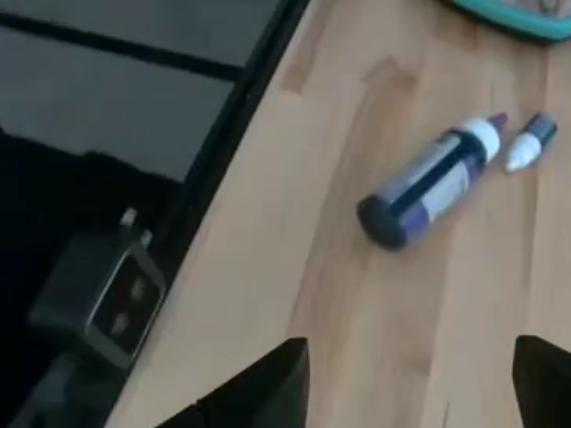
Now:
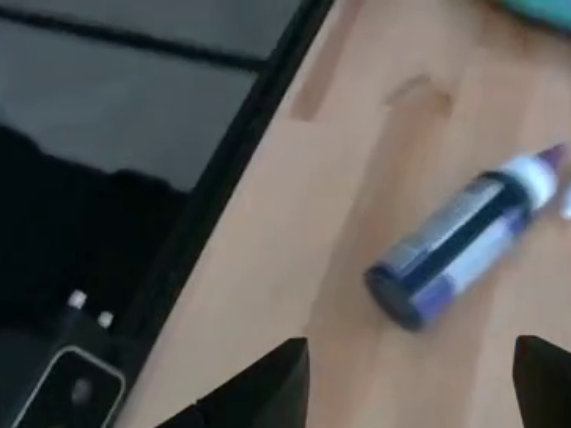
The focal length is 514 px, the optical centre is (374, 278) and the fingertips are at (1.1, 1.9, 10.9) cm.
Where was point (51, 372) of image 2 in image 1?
[120, 268]
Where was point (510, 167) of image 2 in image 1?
[467, 125]
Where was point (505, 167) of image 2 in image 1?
[464, 125]
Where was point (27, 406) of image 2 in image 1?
[104, 293]
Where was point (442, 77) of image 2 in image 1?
[407, 62]
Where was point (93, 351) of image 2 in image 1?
[145, 259]
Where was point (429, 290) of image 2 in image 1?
[410, 215]
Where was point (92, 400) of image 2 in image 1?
[143, 299]
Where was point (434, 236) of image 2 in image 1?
[412, 175]
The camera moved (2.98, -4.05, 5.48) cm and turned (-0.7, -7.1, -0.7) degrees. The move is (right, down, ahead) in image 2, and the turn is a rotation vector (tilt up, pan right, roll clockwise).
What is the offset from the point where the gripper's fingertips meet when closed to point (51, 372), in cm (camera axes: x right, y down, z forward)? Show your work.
Match in image 1: (120, 268)
Lens distortion: small
Without the rotation = (120, 268) rotated by (0.7, 7.1, 0.7) degrees = (195, 260)
Parallax in x = 195 - 51 = 144 px
Pixels from centre = 195 - 374 = -179 px
Depth = (focal length * move right - pixels from centre * move ahead) / parallax = (514 * 2.98 - (-179) * 5.48) / 144 = (1531.72 - (-980.92)) / 144 = 2512.64 / 144 = 17.4 cm
Right of the camera ~ -11.1 cm
Down from the camera ~ 3.2 cm
From the fingertips = (right, down, depth) - fingertips = (-11.1, 3.2, 17.4) - (1.1, 1.9, 10.9) = (-12.2, 1.3, 6.5) cm
Between the fingers? no
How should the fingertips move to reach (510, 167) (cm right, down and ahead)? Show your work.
Match in image 1: (467, 125)
Lens distortion: small
Without the rotation = (467, 125) rotated by (0.7, 7.1, 0.7) degrees = (537, 115)
Parallax in y = 115 - 167 = -52 px
Pixels from centre = 115 - 278 = -163 px
Depth = (focal length * move down - pixels from centre * move ahead) / parallax = (514 * (-4.05) - (-163) * 5.48) / (-52) = (-2081.7 - (-893.24)) / (-52) = -1188.46 / (-52) = 22.9 cm
Right of the camera = (x - centre x) * depth / focal length = (510 - 374) * 22.9 / 514 = 6.1 cm
Down from the camera = (y - centre y) * depth / focal length = (167 - 278) * 22.9 / 514 = -4.9 cm
From the fingertips = (right, down, depth) - fingertips = (6.1, -4.9, 22.9) - (1.1, 1.9, 10.9) = (5.0, -6.8, 12.0) cm
Between the fingers? no
